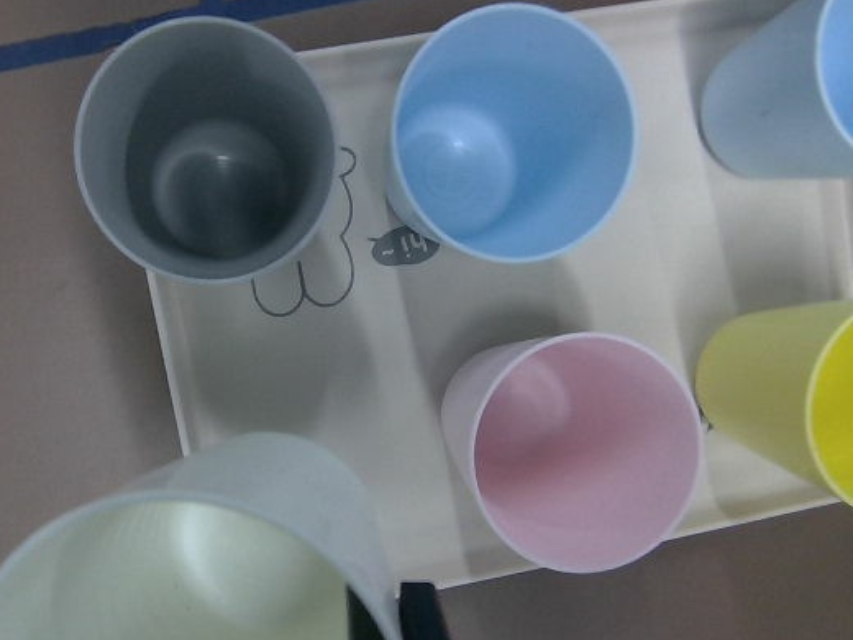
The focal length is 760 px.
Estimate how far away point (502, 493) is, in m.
0.300
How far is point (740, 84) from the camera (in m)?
0.281
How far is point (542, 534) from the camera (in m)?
0.258
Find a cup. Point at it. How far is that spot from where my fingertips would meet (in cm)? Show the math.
Where the fingertips would meet: pixel (391, 628), depth ≈ 16.0 cm
Cup: pixel (205, 138), depth ≈ 29.1 cm
Forward = object depth − fingertip depth = 29.1 − 16.0 = 13.1 cm
Right of the fingertips ≈ -6.1 cm
Down from the fingertips ≈ -14.1 cm
Straight-line distance = √(forward² + right² + down²) = √(13.1² + (-6.1)² + (-14.1)²) = 20.2 cm
